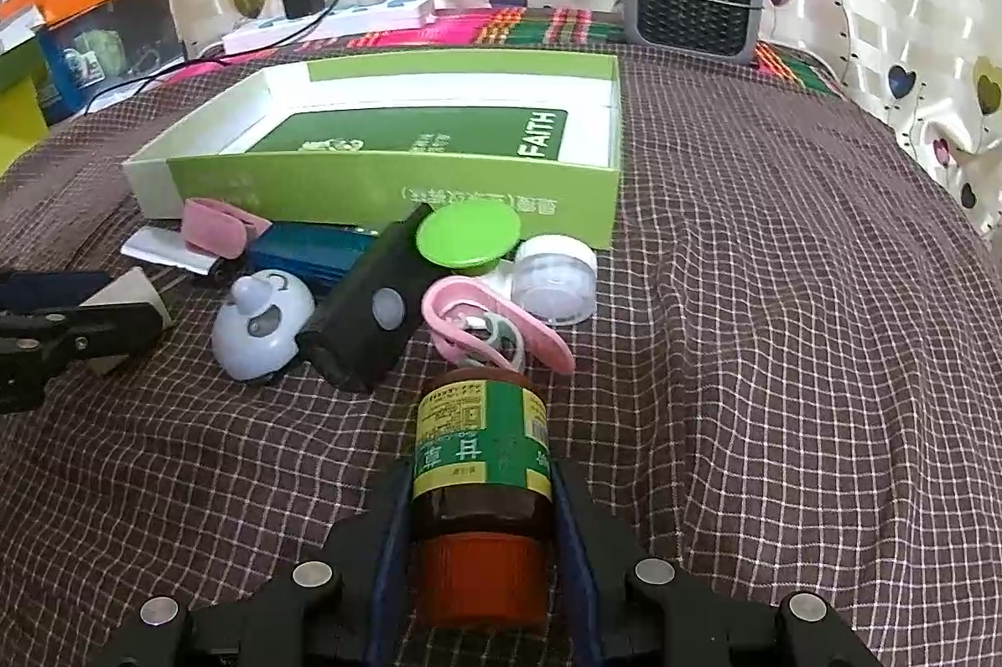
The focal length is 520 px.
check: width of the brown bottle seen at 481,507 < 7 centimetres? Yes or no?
Yes
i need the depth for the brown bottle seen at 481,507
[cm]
9.7
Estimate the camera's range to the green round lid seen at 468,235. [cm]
15.6
